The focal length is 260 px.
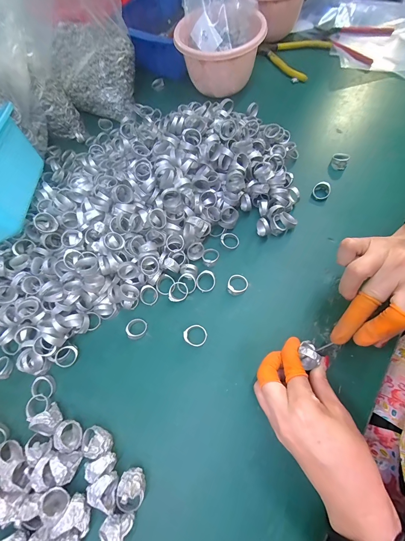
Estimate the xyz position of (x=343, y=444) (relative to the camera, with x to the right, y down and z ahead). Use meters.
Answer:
(0.113, 0.139, 0.205)

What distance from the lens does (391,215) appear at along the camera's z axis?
35.8cm

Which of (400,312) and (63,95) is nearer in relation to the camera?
(400,312)

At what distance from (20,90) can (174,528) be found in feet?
1.948

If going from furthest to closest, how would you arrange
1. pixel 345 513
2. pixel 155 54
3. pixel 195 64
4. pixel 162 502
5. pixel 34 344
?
pixel 155 54 → pixel 195 64 → pixel 34 344 → pixel 162 502 → pixel 345 513

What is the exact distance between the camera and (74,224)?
340 mm

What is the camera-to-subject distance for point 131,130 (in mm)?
454

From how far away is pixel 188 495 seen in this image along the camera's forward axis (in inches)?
9.95

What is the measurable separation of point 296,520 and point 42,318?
338 millimetres

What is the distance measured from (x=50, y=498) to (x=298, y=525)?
9.30 inches

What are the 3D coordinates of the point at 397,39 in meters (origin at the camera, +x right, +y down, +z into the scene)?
(0.399, -0.473, 0.523)

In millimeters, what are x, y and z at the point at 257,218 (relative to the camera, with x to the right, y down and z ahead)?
(79, -74, 368)

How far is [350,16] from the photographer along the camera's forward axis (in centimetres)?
55.3

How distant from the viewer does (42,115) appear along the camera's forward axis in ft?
1.374

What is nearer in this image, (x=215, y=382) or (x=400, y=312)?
(x=400, y=312)

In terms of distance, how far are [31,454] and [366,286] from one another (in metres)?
0.364

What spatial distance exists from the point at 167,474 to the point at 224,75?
0.592m

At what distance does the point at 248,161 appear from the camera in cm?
36.7

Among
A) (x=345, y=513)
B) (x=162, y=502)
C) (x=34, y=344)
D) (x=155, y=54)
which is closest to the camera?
(x=345, y=513)

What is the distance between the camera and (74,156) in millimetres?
447

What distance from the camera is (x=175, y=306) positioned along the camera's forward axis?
32.7 centimetres

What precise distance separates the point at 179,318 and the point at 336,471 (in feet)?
0.671

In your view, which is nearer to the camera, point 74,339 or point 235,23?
point 74,339
